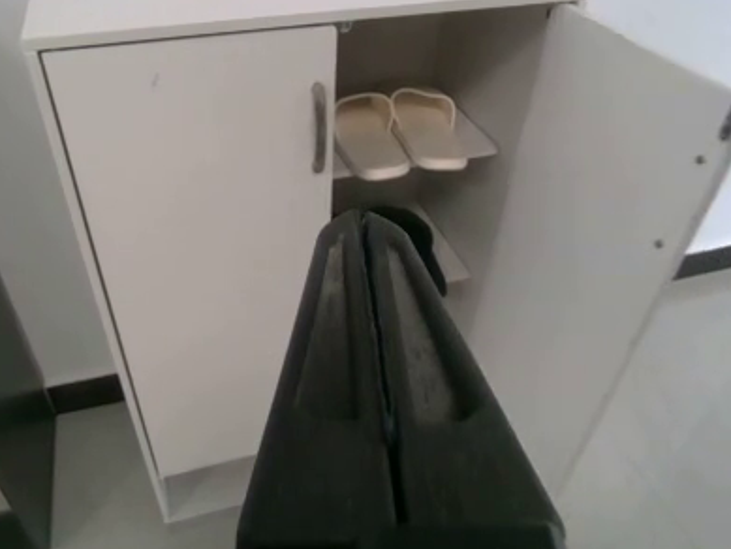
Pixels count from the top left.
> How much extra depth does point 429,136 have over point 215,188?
~0.173m
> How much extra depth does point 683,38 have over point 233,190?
~0.448m
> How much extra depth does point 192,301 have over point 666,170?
~0.104m
